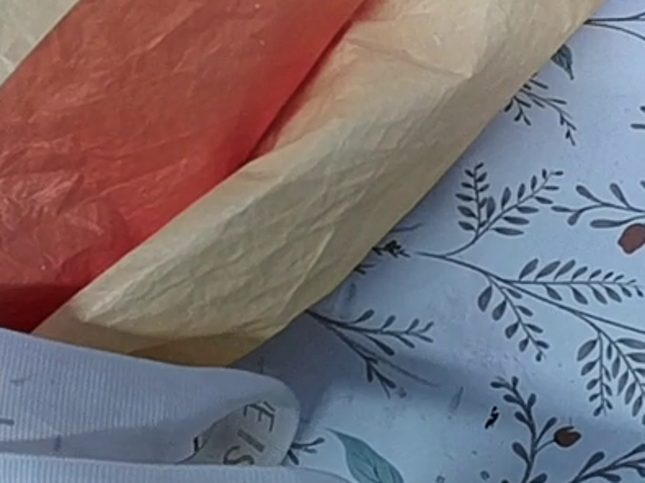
Query: camera to point (493,323) distance pls
Result: 0.145 m
Query: How far does the camera sit from point (253,80)?
Result: 0.109 m
Query: Okay, point (260,261) versus the cream ribbon @ (79,421): which one's closer to the camera?
Result: The cream ribbon @ (79,421)
Query: What's the distance from my viewpoint to point (147,394)?
Result: 0.088 m
Query: what is distance of point (606,5) to the camera
Result: 0.181 m
Query: What depth would a depth sensor at the camera report for point (170,2)?
Result: 0.102 m
Query: Checking: how far is point (544,315) from my camera right now?
Result: 0.141 m
